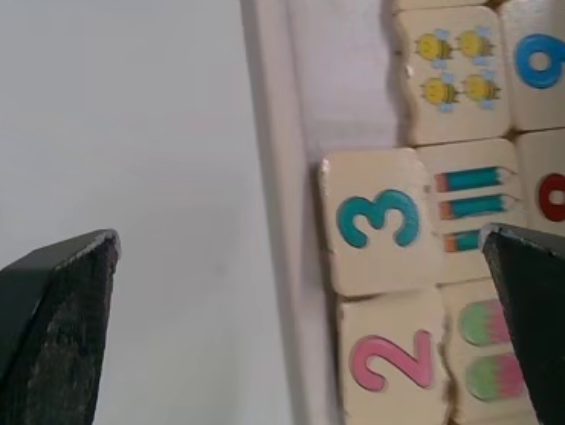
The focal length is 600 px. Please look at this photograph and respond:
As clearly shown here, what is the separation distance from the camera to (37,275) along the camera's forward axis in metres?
0.074

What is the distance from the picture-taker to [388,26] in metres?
0.162

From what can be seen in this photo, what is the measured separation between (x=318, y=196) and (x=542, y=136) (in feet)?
0.208

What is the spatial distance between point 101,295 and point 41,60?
82mm

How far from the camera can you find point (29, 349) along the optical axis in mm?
65

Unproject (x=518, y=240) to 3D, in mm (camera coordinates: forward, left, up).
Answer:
(96, -37, -4)

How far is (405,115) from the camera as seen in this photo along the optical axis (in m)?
0.163

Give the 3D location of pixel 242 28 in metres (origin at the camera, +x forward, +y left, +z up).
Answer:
(0.157, 0.011, 0.049)

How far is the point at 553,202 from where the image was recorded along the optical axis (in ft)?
0.543

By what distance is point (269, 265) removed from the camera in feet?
0.517

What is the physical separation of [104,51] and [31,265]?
0.089 metres

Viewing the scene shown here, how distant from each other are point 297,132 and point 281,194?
0.017m

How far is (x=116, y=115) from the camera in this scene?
152 mm

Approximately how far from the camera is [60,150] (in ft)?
0.489

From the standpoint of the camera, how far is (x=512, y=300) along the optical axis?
3.93 inches

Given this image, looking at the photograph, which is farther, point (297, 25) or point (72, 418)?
point (297, 25)

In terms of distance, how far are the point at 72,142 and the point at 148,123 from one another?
2.0 centimetres

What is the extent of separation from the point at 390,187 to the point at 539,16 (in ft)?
0.208

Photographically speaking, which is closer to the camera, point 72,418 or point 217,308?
point 72,418

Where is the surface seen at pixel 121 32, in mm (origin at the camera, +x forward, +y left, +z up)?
(152, 42, 46)
